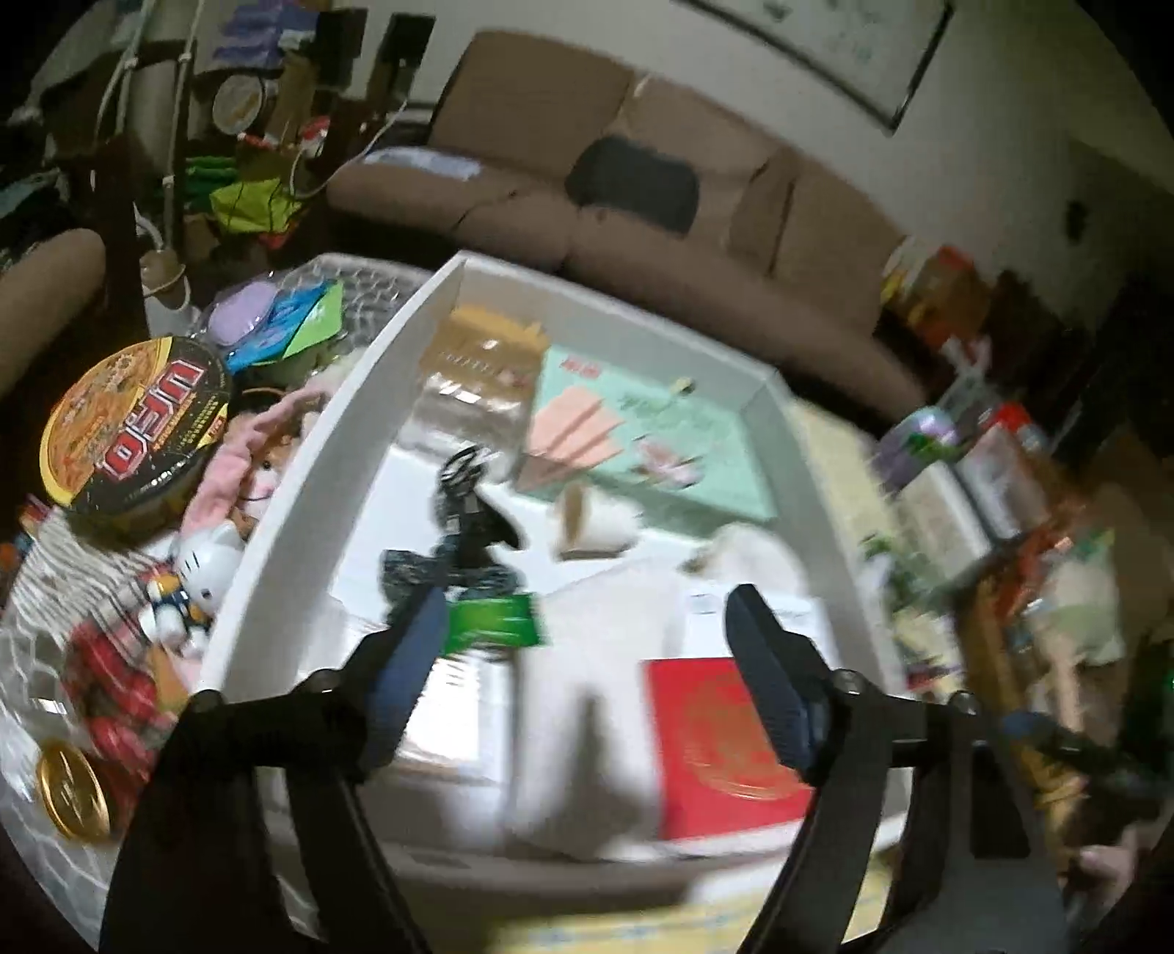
Input: Compared with the paper cup, does the Hello Kitty toy need the focus ring turned more toward infinity?
(A) no (B) yes
Output: A
Input: Suppose the paper cup and the Hello Kitty toy were aligned directly in front of the lens, one behind the other. Which would be hidden, the paper cup or the Hello Kitty toy?
(A) the paper cup (B) the Hello Kitty toy
Output: A
Input: If the image were flipped vertically, which would be further left, the Hello Kitty toy or the red envelope?
(A) the red envelope (B) the Hello Kitty toy
Output: B
Input: If image x increased to the left instead, would the x of the Hello Kitty toy minus the x of the red envelope be negative or positive?
(A) negative (B) positive
Output: B
